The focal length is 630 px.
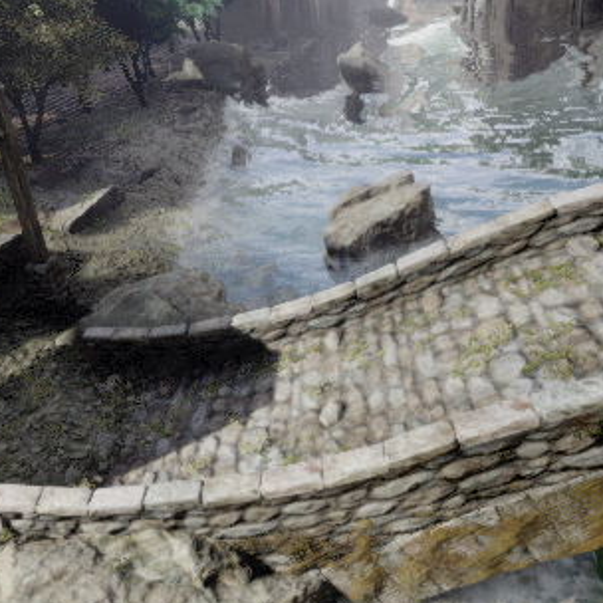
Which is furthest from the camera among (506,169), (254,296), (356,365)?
(506,169)

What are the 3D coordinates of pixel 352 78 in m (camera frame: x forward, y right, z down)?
(43.55, 3.10, -15.09)

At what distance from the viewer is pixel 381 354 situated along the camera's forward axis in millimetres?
9352

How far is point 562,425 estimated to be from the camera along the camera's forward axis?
21.1 feet

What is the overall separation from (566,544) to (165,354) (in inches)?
253

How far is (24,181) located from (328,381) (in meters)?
7.26

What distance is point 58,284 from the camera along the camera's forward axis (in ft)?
42.6

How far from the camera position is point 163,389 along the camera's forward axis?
33.8ft

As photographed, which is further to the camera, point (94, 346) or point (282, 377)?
point (94, 346)

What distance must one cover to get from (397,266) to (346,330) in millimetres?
1302

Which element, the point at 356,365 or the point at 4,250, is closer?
the point at 356,365

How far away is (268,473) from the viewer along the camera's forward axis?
23.7 feet

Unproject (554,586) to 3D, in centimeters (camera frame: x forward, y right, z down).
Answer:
(863, 301, 350)

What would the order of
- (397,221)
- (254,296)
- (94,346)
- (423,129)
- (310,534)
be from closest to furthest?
(310,534)
(94,346)
(254,296)
(397,221)
(423,129)

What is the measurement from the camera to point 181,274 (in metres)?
14.0

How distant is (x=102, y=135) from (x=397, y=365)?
24212 millimetres

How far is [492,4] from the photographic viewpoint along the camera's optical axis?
6428 cm

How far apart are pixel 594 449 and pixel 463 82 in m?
45.7

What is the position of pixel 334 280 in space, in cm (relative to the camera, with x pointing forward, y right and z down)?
(1776, 76, -59)

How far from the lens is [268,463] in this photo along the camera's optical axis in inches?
329

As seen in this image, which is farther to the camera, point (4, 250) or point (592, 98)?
point (592, 98)

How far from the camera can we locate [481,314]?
29.9 ft

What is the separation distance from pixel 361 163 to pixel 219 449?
21977mm
